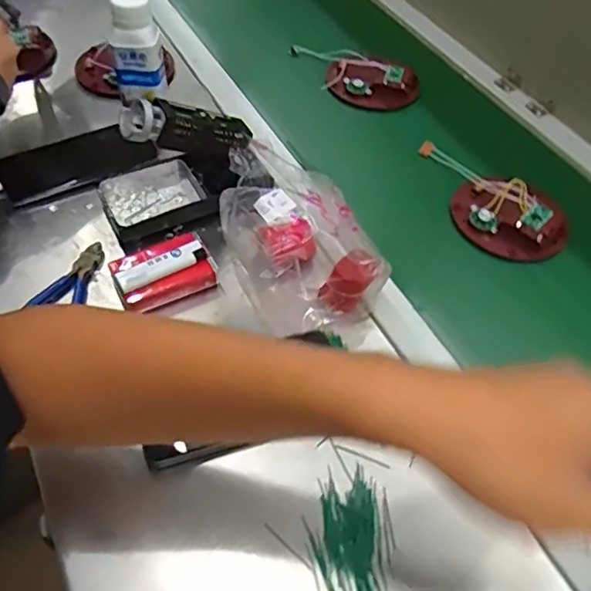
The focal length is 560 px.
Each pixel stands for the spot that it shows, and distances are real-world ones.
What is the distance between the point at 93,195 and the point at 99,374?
0.35 metres

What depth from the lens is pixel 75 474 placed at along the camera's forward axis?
1.826 feet

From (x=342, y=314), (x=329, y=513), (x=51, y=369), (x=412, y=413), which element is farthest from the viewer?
(x=342, y=314)

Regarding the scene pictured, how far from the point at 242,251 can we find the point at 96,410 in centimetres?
27.2

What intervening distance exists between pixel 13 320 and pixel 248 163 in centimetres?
30.5

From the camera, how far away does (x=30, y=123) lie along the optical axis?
67.2 centimetres

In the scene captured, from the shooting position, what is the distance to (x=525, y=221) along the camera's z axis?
1.883 feet

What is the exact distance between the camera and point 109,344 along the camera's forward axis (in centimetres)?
30.3

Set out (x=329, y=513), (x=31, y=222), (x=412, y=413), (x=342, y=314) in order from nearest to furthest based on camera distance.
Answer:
(x=412, y=413), (x=329, y=513), (x=342, y=314), (x=31, y=222)

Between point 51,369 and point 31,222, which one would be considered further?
point 31,222

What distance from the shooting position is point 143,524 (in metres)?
0.58

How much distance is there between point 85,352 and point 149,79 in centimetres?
42.3

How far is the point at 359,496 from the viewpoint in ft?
1.36

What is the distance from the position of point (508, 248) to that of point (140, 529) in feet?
1.57

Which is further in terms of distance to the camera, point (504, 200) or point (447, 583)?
point (504, 200)

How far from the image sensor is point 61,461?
1.779ft

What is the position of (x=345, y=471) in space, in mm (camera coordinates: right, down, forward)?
(38, 134, 426)

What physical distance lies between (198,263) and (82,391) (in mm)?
232

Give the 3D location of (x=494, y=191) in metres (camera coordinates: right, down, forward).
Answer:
(0.218, -0.113, 0.611)

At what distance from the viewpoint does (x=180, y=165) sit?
592mm

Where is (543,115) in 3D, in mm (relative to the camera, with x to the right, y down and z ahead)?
(324, -236, 731)

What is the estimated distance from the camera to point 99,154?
62.9 centimetres
